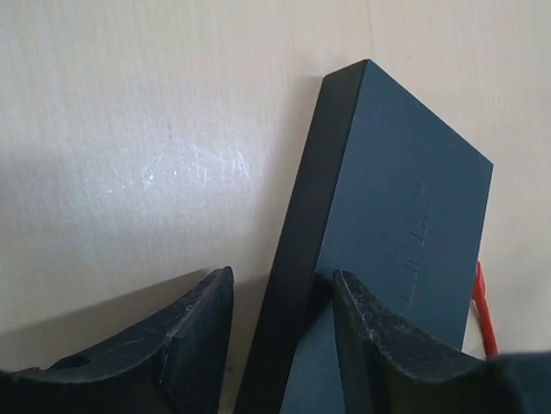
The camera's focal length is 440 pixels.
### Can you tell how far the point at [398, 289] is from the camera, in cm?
16.8 cm.

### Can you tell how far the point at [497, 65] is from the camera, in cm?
27.6 cm.

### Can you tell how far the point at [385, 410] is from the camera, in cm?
5.4 cm.

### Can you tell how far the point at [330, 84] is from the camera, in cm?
17.6 cm.

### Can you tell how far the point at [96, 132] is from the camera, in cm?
12.9 cm.

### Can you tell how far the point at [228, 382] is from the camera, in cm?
15.1 cm.

